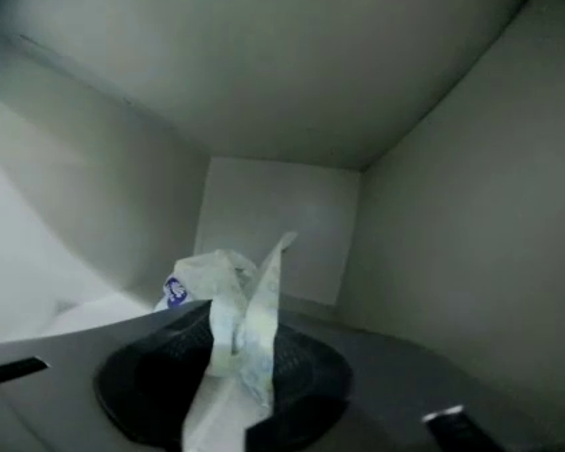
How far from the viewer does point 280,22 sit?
6.7 cm

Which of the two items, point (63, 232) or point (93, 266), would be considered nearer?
point (63, 232)

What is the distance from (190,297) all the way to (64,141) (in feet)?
0.57

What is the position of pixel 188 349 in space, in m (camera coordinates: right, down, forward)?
(-0.039, 0.057, 0.078)

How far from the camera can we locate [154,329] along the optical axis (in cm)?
6.2

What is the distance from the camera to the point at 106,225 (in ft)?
0.54

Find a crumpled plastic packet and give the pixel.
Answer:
(255, 298)

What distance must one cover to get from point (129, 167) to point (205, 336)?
7.91 inches

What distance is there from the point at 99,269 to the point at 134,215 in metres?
0.08

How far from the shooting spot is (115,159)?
0.523 feet

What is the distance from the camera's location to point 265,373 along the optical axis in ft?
0.29

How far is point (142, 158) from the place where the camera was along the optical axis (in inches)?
7.72

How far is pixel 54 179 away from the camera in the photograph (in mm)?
99

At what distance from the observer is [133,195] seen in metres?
0.20

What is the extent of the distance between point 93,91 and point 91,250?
0.537 feet

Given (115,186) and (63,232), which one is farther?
(115,186)

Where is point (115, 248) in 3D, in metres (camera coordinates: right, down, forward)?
(-0.188, 0.031, 0.183)
